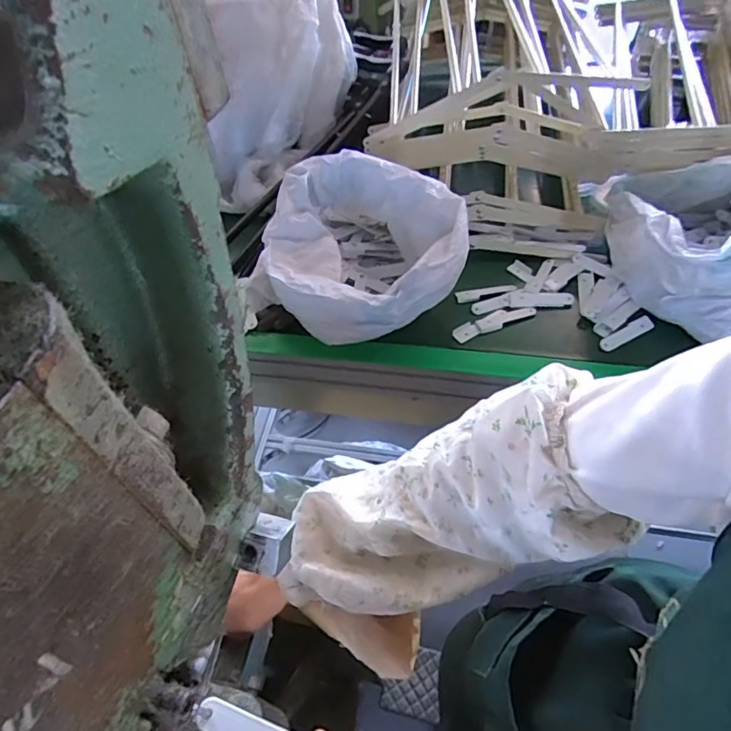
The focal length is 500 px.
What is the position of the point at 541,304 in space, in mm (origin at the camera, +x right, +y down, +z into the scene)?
(278, -97, 786)

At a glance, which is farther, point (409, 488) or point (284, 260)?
point (284, 260)

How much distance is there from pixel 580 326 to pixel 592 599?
45.6 cm

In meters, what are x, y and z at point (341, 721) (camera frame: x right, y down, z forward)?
(-0.054, 0.790, 1.103)

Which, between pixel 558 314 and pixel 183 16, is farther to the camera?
pixel 558 314

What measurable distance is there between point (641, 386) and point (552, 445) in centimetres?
6.2

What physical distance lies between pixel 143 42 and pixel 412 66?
1026 millimetres

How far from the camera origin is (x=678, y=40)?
111.2cm

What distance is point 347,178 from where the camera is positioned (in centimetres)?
77.9

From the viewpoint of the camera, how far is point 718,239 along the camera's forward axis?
27.76 inches

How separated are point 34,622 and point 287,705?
121.5cm

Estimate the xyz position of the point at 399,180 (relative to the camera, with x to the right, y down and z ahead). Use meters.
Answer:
(0.050, -0.270, 0.729)

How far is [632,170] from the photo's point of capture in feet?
2.710

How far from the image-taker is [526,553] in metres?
0.350

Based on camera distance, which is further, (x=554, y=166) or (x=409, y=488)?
(x=554, y=166)

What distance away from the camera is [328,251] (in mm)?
733

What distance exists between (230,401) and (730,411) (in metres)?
0.212

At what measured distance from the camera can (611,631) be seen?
1.244 feet

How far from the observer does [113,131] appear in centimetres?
11.2

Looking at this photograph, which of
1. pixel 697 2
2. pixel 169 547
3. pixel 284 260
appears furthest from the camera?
pixel 697 2

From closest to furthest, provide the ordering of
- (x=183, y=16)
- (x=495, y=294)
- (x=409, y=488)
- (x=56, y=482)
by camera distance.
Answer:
(x=56, y=482), (x=183, y=16), (x=409, y=488), (x=495, y=294)

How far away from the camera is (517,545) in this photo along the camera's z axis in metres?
0.349

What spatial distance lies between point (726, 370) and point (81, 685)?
0.255m
